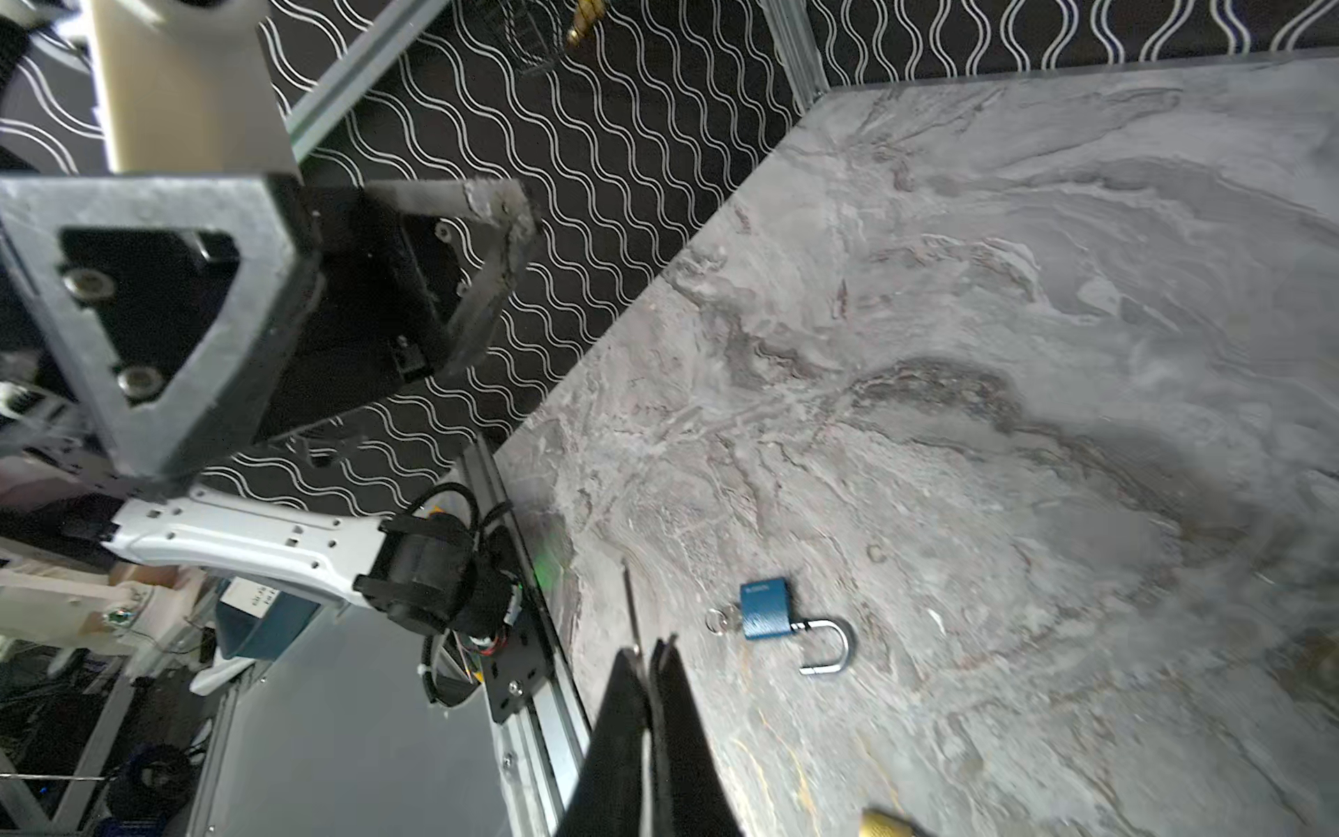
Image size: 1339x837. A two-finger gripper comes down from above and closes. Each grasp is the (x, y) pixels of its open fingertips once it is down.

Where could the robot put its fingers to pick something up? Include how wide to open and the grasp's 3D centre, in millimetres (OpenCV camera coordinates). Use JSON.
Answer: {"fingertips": [[782, 659], [789, 566]], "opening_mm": 60, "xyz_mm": [100, 137, 336]}

